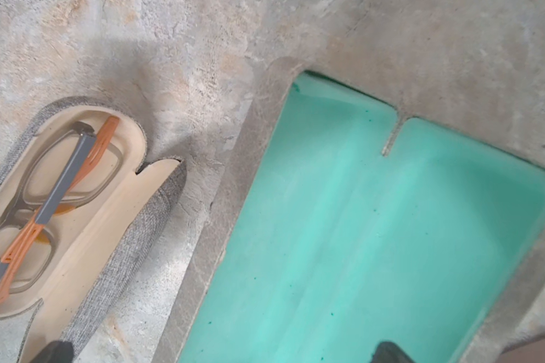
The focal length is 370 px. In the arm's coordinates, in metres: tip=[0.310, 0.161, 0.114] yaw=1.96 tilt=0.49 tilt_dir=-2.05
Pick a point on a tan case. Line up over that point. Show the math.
Tan case: at (86, 247)
Going straight down, the gripper lands at: (280, 239)
Gap right in the picture ≈ -0.118 m
Gap up in the picture ≈ -0.022 m
Picture right, in the arm's axes = (cos(yaw), sin(yaw)) = (cos(1.96), sin(1.96)) = (-0.379, 0.925)
Picture up, in the arm's axes = (-sin(yaw), cos(yaw)) = (-0.925, -0.379)
Move = gap right * picture right + gap up * picture up = -0.118 * (-0.379, 0.925) + (-0.022) * (-0.925, -0.379) = (0.065, -0.101) m
Goal = tip + move = (0.310, 0.161) + (0.065, -0.101) = (0.375, 0.060) m
Length of the move = sqrt(0.065^2 + (-0.101)^2) = 0.120 m
Lined up before moving (within 0.02 m)? 0.120 >= 0.02, so no
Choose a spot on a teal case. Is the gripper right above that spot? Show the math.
Teal case: at (379, 244)
Going straight down, the gripper lands at: (280, 239)
Gap right in the picture ≈ 0.043 m
Gap up in the picture ≈ 0.001 m
Picture right, in the arm's axes = (cos(yaw), sin(yaw)) = (cos(1.96), sin(1.96)) = (-0.379, 0.925)
Picture up, in the arm's axes = (-sin(yaw), cos(yaw)) = (-0.925, -0.379)
Move = gap right * picture right + gap up * picture up = 0.043 * (-0.379, 0.925) + 0.001 * (-0.925, -0.379) = (-0.017, 0.039) m
Goal = tip + move = (0.310, 0.161) + (-0.017, 0.039) = (0.293, 0.200) m
Length of the move = sqrt((-0.017)^2 + 0.039^2) = 0.043 m
Lined up (within 0.02 m)? 0.043 >= 0.02, so no
